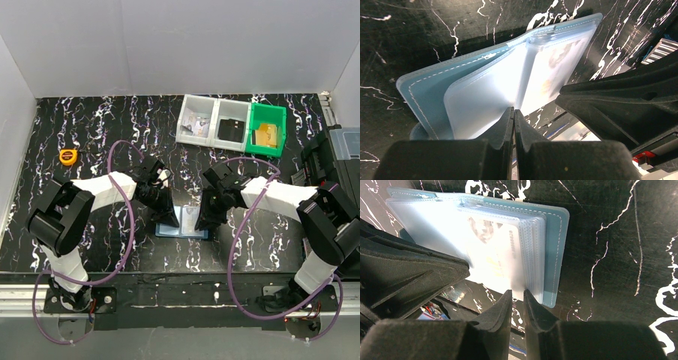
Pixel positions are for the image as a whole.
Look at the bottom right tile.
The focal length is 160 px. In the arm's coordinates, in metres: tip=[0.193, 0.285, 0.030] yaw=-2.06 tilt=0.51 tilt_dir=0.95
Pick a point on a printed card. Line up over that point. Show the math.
Printed card: pixel (491, 247)
Spot straight below the gripper: (519, 289)
Gap right in the picture ~ -0.023 m
Gap up in the picture ~ 0.042 m
Picture right, in the arm's axes = (cos(yaw), sin(yaw)) = (cos(-2.06), sin(-2.06)) = (-0.470, -0.883)
Picture up, in the arm's axes = (-sin(yaw), cos(yaw)) = (0.883, -0.470)
Move = gap right * picture right + gap up * picture up = -0.023 * (-0.470, -0.883) + 0.042 * (0.883, -0.470) = (0.048, 0.001) m
Goal = tip + move = (0.193, 0.285) + (0.048, 0.001) = (0.241, 0.286) m
Distance to move = sqrt(0.048**2 + 0.001**2) = 0.048 m
Already lined up (within 0.02 m)? 0.048 >= 0.02, so no
